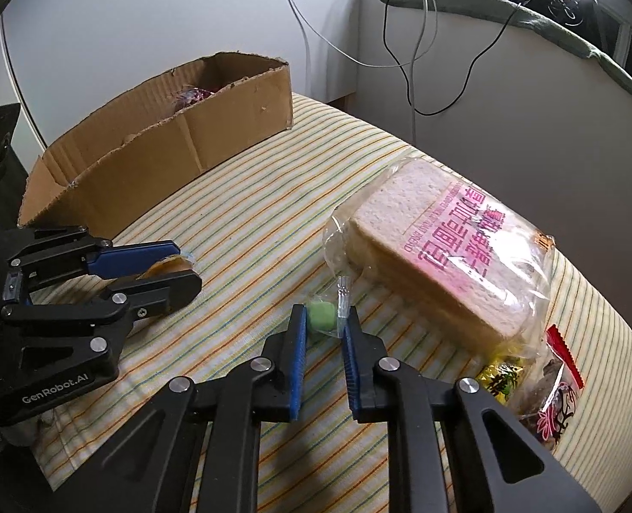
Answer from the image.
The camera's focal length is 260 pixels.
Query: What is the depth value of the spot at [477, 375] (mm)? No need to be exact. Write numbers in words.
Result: one hundred six millimetres
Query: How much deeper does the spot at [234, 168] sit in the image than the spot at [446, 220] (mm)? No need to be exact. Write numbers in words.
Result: seventy-nine millimetres
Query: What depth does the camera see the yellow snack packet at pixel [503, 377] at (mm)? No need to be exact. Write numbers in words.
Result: ninety-seven millimetres
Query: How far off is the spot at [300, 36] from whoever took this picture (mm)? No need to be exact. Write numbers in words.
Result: three hundred fifty-two millimetres
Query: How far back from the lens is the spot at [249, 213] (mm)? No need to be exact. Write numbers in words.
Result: one hundred sixty-nine millimetres
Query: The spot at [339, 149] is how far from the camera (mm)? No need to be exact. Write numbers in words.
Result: two hundred three millimetres
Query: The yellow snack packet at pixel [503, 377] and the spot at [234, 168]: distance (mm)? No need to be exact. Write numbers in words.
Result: two hundred twenty-eight millimetres
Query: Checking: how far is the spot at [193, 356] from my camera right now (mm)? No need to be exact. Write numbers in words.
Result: one hundred eighteen millimetres
